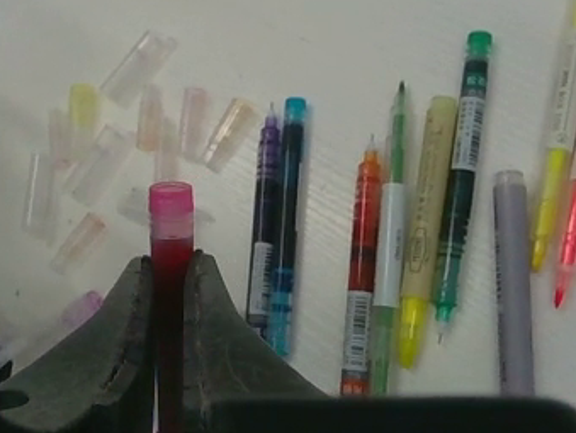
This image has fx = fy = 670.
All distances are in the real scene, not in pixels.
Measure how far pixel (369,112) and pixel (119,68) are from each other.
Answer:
5.3 inches
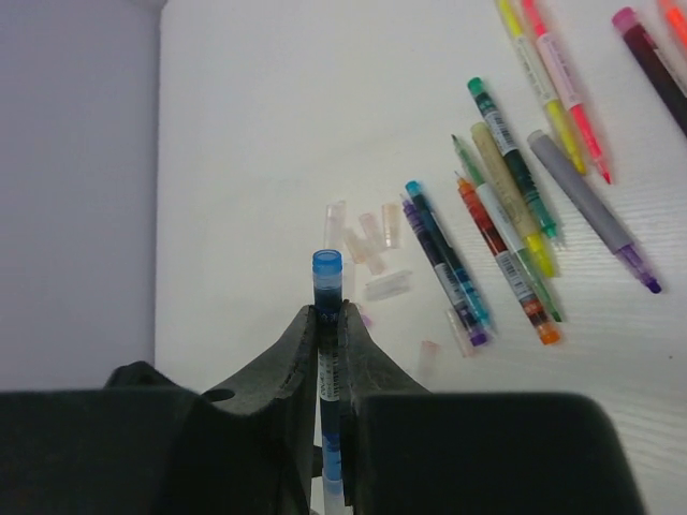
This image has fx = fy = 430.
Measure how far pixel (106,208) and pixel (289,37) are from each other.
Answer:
18.0 inches
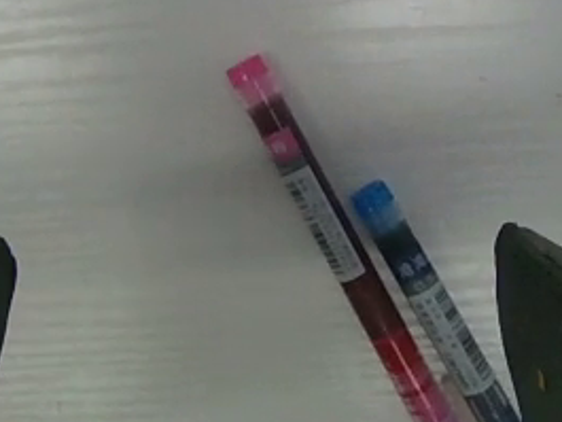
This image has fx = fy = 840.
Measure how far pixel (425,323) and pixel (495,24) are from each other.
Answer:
2.9 inches
